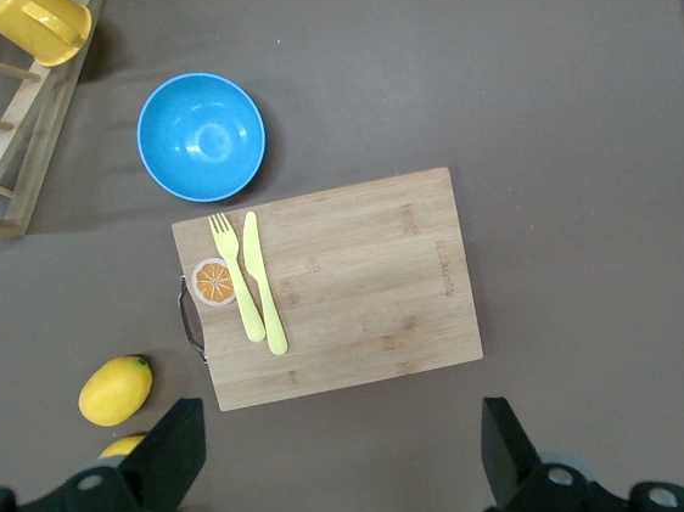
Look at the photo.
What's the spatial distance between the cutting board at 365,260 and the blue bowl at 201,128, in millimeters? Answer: 242
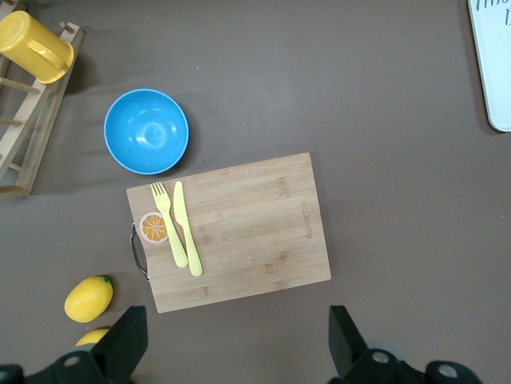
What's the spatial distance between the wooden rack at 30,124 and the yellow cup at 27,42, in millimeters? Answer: 129
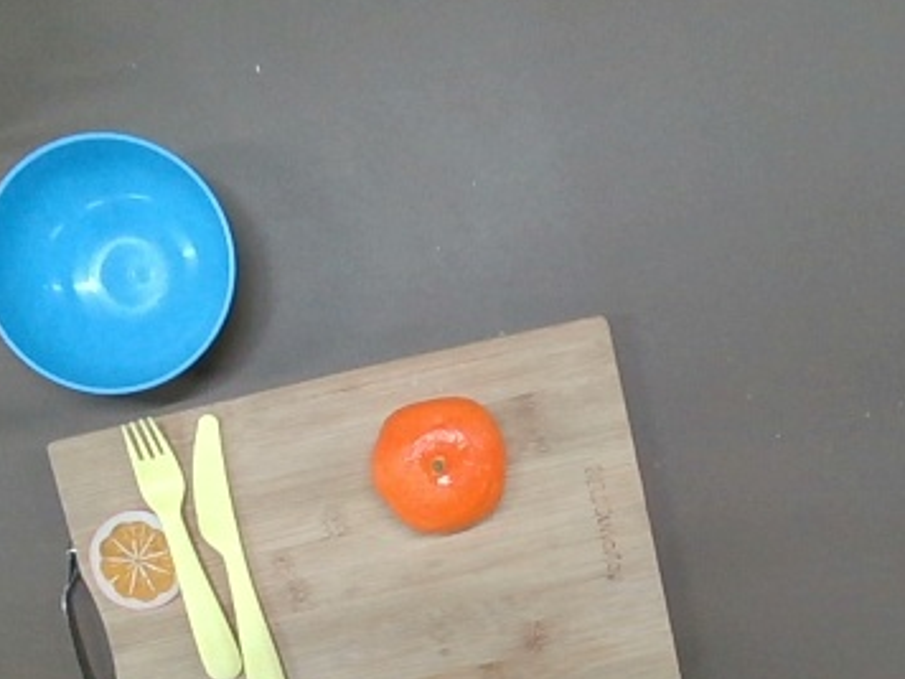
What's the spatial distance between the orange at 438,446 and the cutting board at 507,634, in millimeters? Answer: 132
